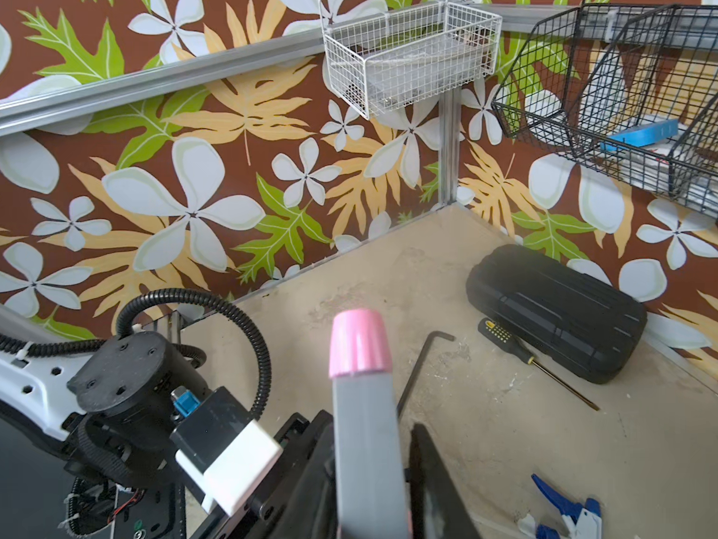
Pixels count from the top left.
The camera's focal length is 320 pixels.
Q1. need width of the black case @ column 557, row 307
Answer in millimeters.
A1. 141

